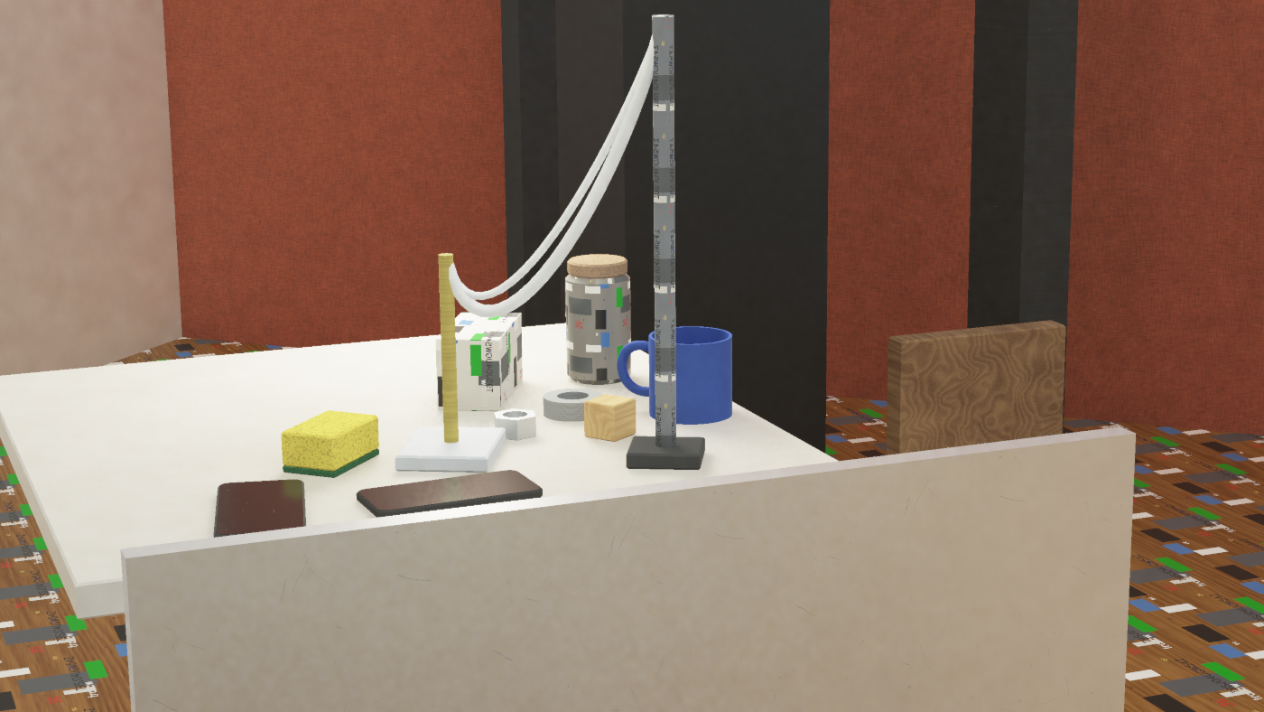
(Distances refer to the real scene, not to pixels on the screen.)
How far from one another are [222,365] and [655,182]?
679 mm

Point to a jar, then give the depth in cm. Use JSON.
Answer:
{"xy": [597, 317], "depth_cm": 229.8}

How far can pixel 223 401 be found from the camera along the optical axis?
7.441 ft

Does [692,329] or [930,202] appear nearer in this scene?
[692,329]

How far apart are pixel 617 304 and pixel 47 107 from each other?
2.974 m

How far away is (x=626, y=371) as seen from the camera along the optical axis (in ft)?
7.256

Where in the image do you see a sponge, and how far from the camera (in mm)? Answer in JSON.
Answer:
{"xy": [329, 444], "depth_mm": 1983}

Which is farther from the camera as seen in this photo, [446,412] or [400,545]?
[446,412]

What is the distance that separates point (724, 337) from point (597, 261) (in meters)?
0.187

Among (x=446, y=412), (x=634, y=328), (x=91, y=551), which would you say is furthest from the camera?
(x=634, y=328)

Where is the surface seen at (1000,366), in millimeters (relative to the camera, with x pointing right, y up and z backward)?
(665, -19, -3957)

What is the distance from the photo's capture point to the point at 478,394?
2.214 m

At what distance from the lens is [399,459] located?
2.005 meters

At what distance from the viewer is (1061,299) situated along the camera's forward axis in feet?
13.538

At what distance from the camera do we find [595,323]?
2300 mm

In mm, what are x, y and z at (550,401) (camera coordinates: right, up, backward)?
(-81, -45, -2180)

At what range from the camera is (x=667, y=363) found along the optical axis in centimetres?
200.4

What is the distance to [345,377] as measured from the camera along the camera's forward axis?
7.764 ft

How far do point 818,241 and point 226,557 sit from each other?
2.628 meters
